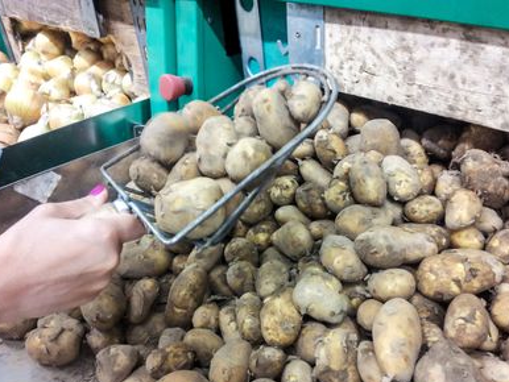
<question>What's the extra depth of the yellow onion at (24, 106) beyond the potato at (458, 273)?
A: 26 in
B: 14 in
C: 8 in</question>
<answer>A: 26 in</answer>
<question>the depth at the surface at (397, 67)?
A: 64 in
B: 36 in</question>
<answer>B: 36 in</answer>
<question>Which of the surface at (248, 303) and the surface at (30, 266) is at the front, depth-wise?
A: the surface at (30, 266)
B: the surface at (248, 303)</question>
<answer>A: the surface at (30, 266)</answer>
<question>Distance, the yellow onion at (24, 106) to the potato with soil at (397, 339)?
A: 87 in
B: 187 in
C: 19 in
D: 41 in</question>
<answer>D: 41 in</answer>
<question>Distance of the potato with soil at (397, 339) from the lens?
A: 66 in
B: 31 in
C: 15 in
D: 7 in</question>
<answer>B: 31 in</answer>
